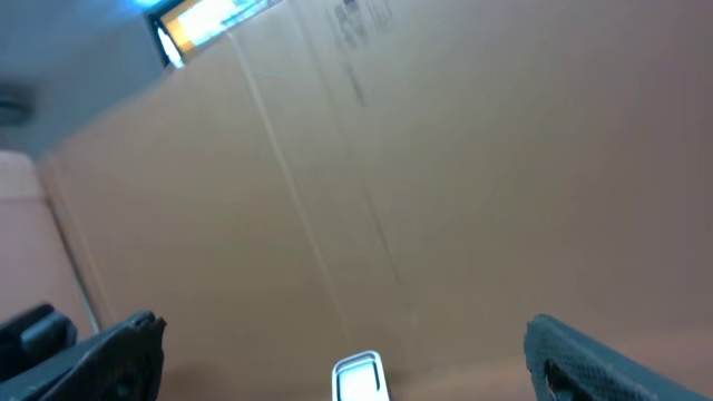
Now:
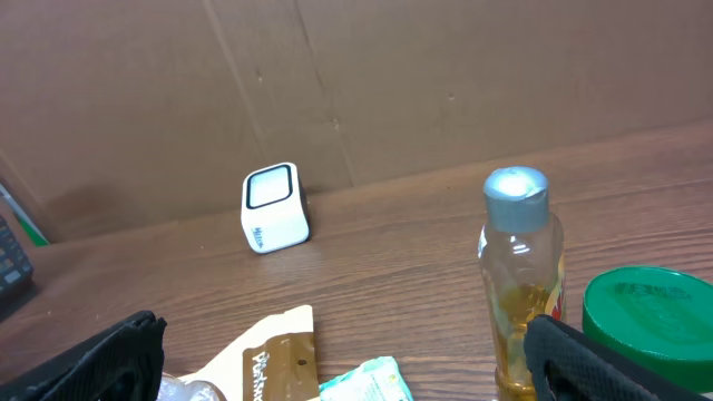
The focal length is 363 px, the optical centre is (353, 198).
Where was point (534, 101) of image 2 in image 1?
[604, 294]
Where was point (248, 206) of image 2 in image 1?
[339, 399]
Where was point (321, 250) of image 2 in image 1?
out of view
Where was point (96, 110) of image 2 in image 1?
[209, 301]
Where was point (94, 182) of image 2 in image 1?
[195, 362]
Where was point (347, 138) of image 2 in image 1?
[425, 328]
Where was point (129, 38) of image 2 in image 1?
[245, 247]
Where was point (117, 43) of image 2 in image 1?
[235, 251]
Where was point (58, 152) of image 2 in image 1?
[171, 334]
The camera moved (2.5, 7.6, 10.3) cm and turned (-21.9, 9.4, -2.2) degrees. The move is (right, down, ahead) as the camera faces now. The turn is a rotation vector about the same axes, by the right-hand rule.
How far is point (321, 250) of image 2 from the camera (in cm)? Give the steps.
Match in image 1: out of view, so can't triangulate
Depth ≈ 49.0 cm
